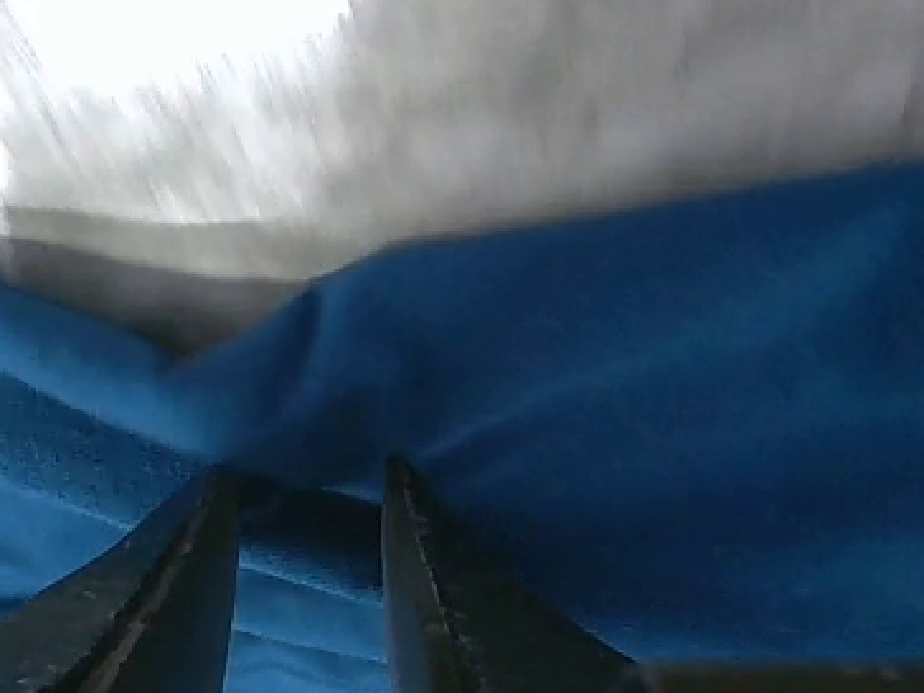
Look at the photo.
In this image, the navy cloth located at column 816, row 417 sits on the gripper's right.
